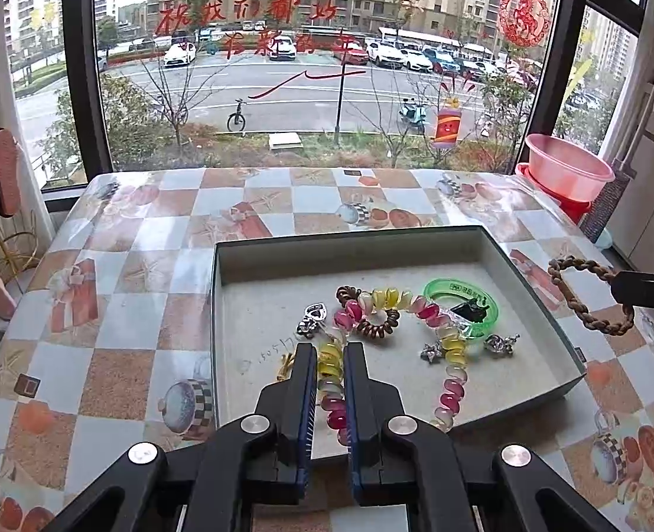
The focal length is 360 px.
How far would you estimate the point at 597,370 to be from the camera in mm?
278

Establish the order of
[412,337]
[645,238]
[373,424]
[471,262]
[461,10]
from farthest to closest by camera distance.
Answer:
1. [645,238]
2. [461,10]
3. [471,262]
4. [412,337]
5. [373,424]

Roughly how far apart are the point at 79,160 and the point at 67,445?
1.318m

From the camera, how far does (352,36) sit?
3.303 feet

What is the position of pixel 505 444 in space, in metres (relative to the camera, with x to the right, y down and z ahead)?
(0.136, 0.138, 0.232)

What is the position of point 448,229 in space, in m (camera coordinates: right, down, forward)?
(0.131, -0.039, 0.379)

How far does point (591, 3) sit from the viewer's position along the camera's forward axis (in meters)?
0.867

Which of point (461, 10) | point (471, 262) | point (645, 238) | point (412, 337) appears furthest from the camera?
point (645, 238)

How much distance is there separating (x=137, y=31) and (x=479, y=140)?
1.329 m

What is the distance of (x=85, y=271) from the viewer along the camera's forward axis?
0.332 m

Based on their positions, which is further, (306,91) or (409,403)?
(306,91)

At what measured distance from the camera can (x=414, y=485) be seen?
63 mm

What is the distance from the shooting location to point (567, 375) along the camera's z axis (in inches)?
10.30

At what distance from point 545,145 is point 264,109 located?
1.103 meters

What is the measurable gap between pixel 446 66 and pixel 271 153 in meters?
0.712

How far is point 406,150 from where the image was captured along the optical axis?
1.331 meters

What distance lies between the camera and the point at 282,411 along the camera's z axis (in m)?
0.084

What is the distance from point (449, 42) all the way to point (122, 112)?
115.9cm

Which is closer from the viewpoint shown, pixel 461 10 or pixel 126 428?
pixel 126 428

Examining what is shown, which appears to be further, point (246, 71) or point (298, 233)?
point (246, 71)

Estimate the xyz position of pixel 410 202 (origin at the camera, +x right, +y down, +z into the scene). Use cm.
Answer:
(11.4, -8.6, 48.1)

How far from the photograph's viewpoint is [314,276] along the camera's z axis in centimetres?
35.3

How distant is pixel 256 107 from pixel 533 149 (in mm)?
976
